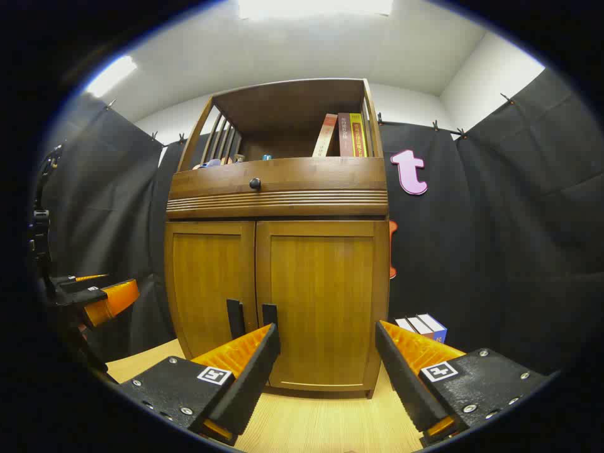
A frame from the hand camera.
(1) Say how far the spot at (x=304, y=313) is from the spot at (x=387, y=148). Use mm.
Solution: 980 mm.
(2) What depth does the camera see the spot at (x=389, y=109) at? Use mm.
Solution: 1437 mm.
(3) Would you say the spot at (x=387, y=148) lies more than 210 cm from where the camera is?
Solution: No.
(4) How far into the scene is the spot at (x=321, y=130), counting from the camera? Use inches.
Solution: 24.5 in.
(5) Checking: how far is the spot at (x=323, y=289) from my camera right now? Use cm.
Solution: 39.7 cm.
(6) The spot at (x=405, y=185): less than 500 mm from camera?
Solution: No.
